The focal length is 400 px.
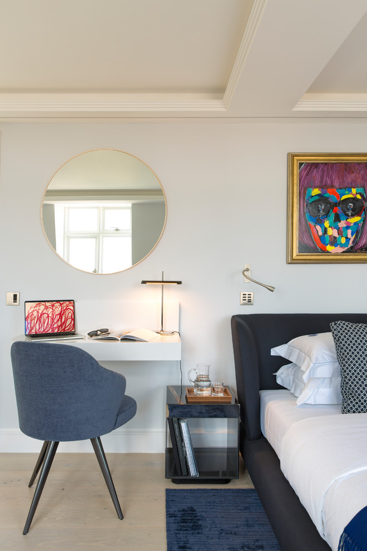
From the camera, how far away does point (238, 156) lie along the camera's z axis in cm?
282

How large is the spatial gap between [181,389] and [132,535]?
0.92 meters

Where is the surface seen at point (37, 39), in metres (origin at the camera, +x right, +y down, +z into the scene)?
(-0.77, -1.24, 2.08)

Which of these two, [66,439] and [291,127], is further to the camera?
[291,127]

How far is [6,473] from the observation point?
2.42m

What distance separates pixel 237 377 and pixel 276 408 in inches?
14.6

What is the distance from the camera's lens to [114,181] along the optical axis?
2807mm

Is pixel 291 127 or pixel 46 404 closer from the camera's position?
pixel 46 404

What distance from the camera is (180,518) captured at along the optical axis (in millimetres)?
1956

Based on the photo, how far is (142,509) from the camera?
6.72ft

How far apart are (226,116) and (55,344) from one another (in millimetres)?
1882

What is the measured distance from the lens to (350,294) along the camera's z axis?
9.28ft

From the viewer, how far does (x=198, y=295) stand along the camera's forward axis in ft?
9.22

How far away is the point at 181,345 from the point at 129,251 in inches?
29.5

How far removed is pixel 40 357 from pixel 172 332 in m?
1.08

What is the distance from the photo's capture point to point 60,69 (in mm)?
2377

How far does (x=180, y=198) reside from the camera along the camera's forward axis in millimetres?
2816

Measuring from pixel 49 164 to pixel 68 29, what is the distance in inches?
39.6

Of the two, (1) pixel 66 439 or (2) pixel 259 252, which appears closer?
(1) pixel 66 439

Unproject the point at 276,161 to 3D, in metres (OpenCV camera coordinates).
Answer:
(0.66, -0.81, 2.82)

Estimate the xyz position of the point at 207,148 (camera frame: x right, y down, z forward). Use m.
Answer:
(0.17, -0.90, 2.82)
